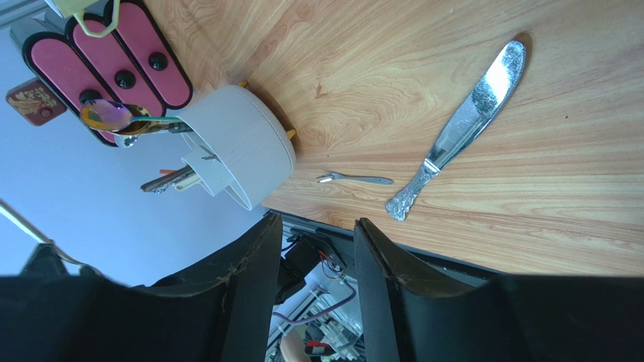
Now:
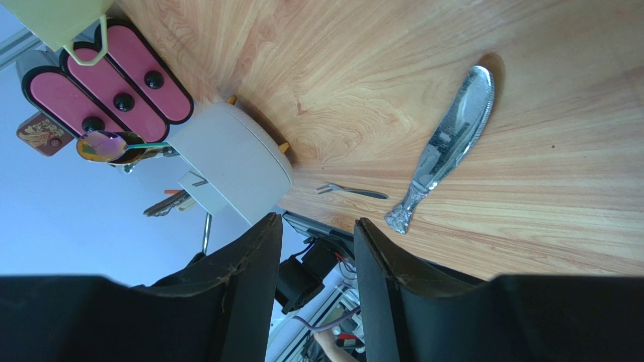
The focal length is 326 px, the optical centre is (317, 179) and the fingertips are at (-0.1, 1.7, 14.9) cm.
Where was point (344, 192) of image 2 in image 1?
[345, 181]
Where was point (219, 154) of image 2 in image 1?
[230, 131]
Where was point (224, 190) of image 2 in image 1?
[232, 167]
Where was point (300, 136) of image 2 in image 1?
[311, 121]
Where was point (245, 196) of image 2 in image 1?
[249, 177]
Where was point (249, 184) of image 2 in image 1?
[255, 164]
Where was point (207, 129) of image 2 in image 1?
[218, 108]
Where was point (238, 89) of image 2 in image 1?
[252, 73]
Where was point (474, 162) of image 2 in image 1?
[490, 138]
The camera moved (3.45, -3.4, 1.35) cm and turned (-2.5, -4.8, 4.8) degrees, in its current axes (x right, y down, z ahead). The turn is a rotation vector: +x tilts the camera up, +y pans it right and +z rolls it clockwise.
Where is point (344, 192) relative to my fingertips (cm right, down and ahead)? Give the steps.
In image 1: (345, 181)
Lens distortion: small
Corrected for the turn = (345, 181) rotated by (2.5, 4.8, -4.8) degrees = (372, 163)
Disparity in y = 163 - 192 = -29 px
Pixels from centre = 163 - 179 = -16 px
Depth = (focal length × move down - pixels from centre × move ahead) / disparity = (326 × (-3.4) - (-16) × 1.35) / (-29) = (-1108.4 - (-21.6)) / (-29) = -1086.8 / (-29) = 37.5 cm
Right of the camera = (x - centre x) × depth / focal length = (344 - 317) × 37.5 / 326 = 3.1 cm
Down from the camera = (y - centre y) × depth / focal length = (192 - 179) × 37.5 / 326 = 1.5 cm
Offset = (right, down, depth) - fingertips = (3.1, 1.5, 37.5) - (-0.1, 1.7, 14.9) = (3.2, -0.2, 22.6) cm
Between the fingers? no
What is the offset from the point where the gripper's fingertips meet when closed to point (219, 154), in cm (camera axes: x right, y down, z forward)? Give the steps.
In image 1: (230, 131)
Lens distortion: small
Corrected for the turn = (230, 131) rotated by (2.5, 4.8, -4.8) degrees = (254, 124)
Disparity in x = 254 - 219 = 35 px
Pixels from centre = 254 - 317 = -63 px
Depth = (focal length × move right - pixels from centre × move ahead) / disparity = (326 × 3.45 - (-63) × 1.35) / 35 = (1124.7 - (-85.05)) / 35 = 1209.75 / 35 = 34.6 cm
Right of the camera ≈ -10.5 cm
Down from the camera ≈ -2.8 cm
Offset = (right, down, depth) - fingertips = (-10.5, -2.8, 34.6) - (-0.1, 1.7, 14.9) = (-10.4, -4.5, 19.7) cm
Between the fingers? no
